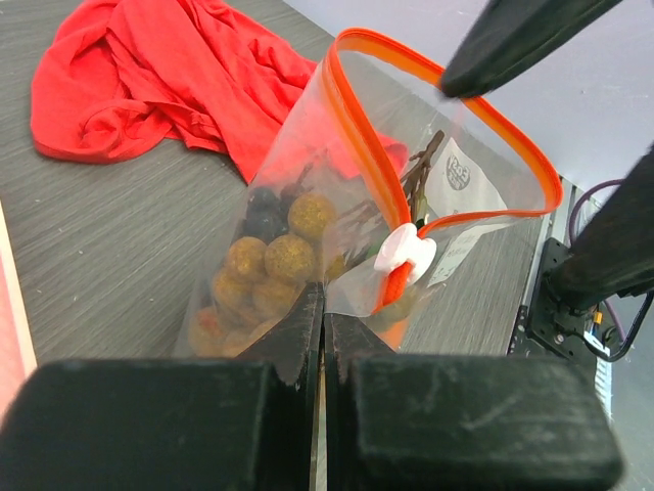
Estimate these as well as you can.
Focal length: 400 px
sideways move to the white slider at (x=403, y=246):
2.1 cm to the right.
